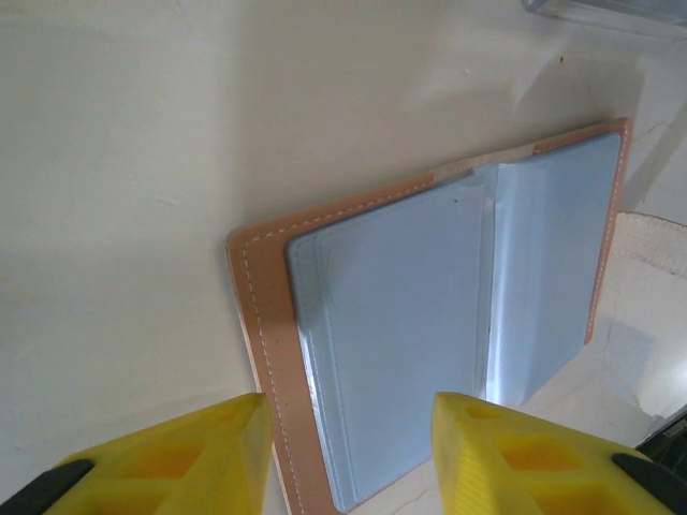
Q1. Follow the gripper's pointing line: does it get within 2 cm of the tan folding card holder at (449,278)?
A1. No

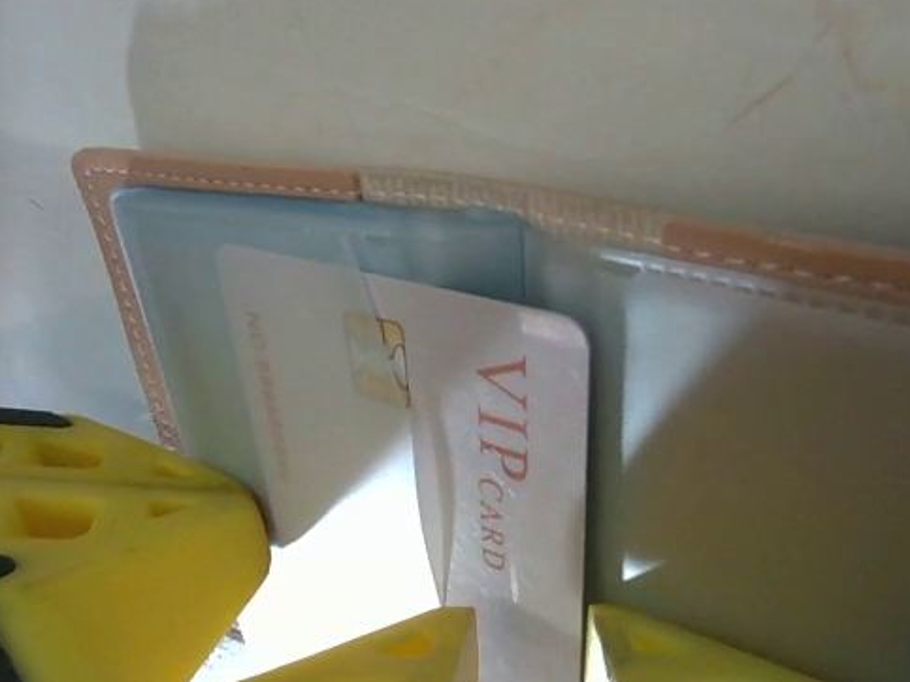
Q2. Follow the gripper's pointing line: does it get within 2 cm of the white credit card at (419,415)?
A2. No

